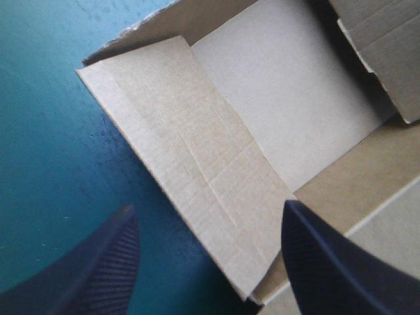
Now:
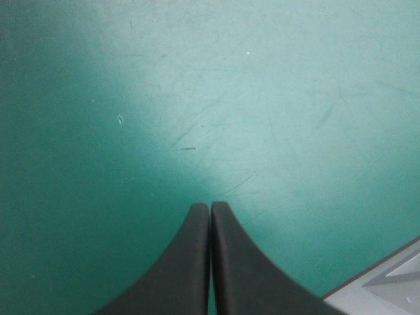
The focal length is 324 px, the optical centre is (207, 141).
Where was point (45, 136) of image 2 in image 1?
out of view
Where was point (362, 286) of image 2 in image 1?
out of view
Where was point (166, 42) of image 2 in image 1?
out of view
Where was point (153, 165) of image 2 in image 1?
out of view
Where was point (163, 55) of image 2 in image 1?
out of view
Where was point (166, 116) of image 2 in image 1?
out of view
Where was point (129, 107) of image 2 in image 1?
out of view
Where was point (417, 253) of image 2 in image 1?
out of view
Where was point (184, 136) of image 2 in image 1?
out of view
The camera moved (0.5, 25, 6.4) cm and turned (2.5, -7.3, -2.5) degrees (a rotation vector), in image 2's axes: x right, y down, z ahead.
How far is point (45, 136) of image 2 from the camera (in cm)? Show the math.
Match in image 1: out of view, so can't triangulate
Estimated depth ~ 21.6 cm
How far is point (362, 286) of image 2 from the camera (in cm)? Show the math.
Match in image 1: out of view, so can't triangulate
Estimated depth ~ 21.1 cm
